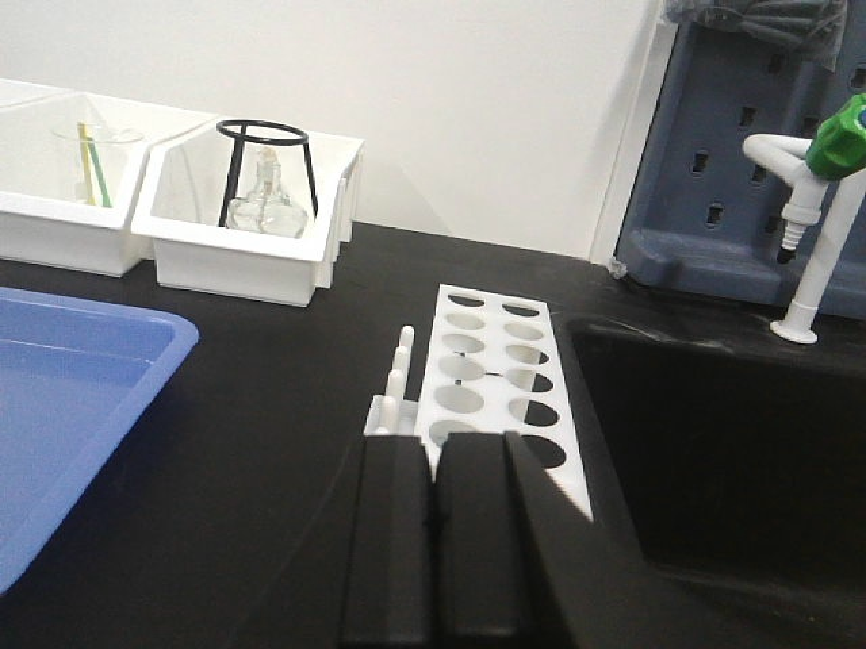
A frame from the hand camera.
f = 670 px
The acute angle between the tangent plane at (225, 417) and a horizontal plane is 0°.
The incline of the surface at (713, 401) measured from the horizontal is 89°.
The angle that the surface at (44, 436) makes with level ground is 1°.
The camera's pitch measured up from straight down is 64°.
